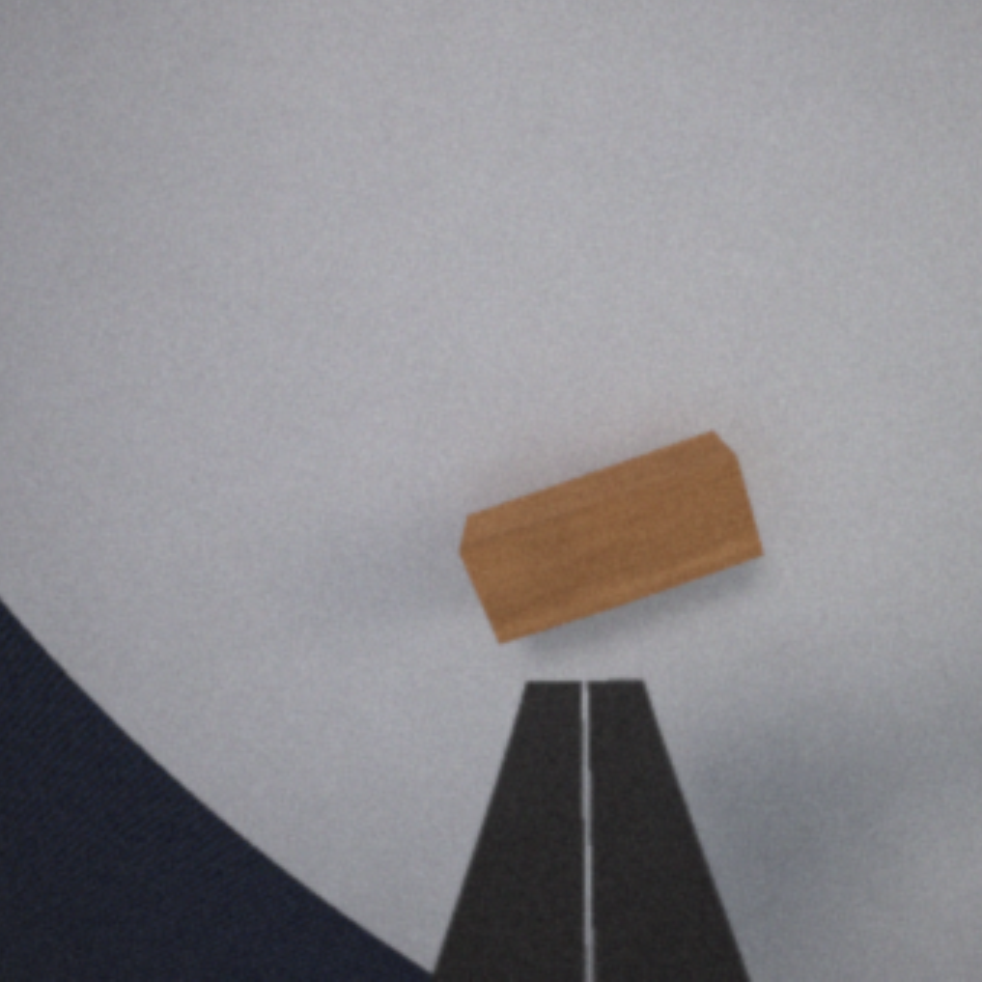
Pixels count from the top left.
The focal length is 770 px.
1. How far off is the block at column 609, row 537 from whoever took this picture (millimeters)? Tell me briefly.
180 millimeters.
2. how far till the fingertips are even with the spot at pixel column 65, row 343
(in millimeters) Tell me briefly.
102 millimeters forward.
3. What's the planar correction from the current tool axis to the spot at pixel column 65, row 343 (millimeters)? Reply in plain English.
146 millimeters to the left and 36 millimeters up to line up with the spot at pixel column 65, row 343.
4. Is the spot at pixel column 980, row 204 inside 320 millimeters of the manipulator's finger tips? Answer yes or no.
yes
